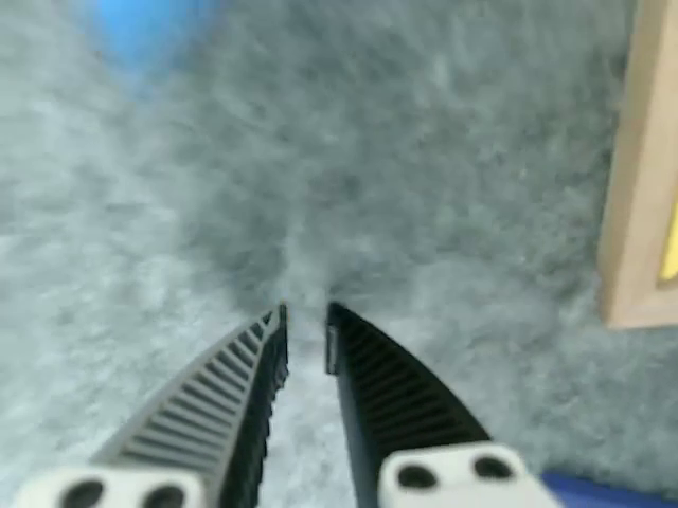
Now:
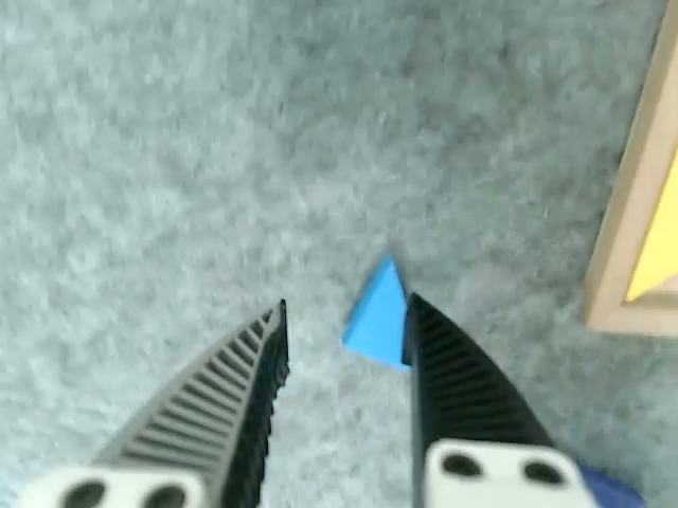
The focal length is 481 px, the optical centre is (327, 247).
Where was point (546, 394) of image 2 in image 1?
[568, 414]
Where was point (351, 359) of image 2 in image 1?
[293, 406]
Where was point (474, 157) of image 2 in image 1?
[402, 104]
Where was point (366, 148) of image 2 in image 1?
[240, 118]
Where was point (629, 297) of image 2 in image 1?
[666, 274]
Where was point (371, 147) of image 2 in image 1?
[248, 115]
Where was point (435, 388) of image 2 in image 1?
on the gripper
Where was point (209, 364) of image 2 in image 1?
on the gripper
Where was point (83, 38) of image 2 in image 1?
out of view
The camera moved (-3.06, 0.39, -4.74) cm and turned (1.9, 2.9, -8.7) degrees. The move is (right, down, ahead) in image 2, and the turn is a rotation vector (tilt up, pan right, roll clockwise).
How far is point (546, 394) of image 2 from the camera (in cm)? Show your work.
Match in image 1: (568, 414)
Lens distortion: small
With the camera's turn undone = (568, 414) rotated by (-1.9, -2.9, 8.7) degrees = (513, 461)
Disparity in y = 461 − 394 = 67 px
Pixels from centre = 461 − 247 = 214 px
Depth = (focal length × move down − pixels from centre × move ahead) ÷ disparity = (481 × 0.39 − 214 × (-4.74)) ÷ 67 = (187.59 − (-1014.36)) ÷ 67 = 1201.95 ÷ 67 = 17.9 cm
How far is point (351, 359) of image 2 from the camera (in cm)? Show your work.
Match in image 1: (293, 406)
Lens distortion: small
With the camera's turn undone = (293, 406) rotated by (-1.9, -2.9, 8.7) degrees = (243, 416)
Disparity in x = 243 − 351 = -108 px
Pixels from centre = 243 − 327 = -84 px
Depth = (focal length × move right − pixels from centre × move ahead) ÷ disparity = (481 × (-3.06) − (-84) × (-4.74)) ÷ (-108) = (-1471.86 − 398.16) ÷ (-108) = -1870.02 ÷ (-108) = 17.3 cm
